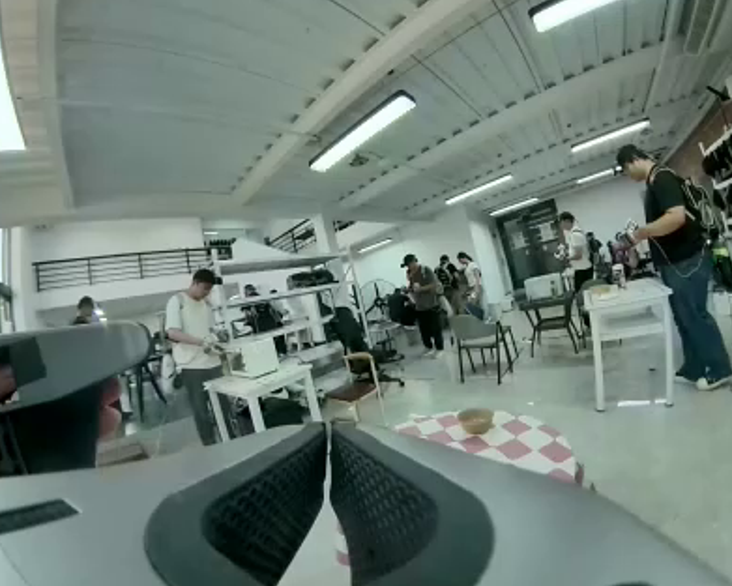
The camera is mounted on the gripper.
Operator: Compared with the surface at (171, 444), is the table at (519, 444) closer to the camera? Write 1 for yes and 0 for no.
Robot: 1
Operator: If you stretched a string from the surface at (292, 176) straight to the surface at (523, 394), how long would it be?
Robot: 11.6 ft
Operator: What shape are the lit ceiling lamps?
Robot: Long and rectangular
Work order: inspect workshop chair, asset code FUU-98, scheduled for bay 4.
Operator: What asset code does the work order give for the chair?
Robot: FUU-98
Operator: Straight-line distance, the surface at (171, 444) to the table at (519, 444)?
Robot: 10.1 ft
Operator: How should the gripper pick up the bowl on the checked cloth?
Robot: Gently by the rim, keeping it level
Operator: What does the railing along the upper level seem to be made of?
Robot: It seems to be made of dark painted metal.
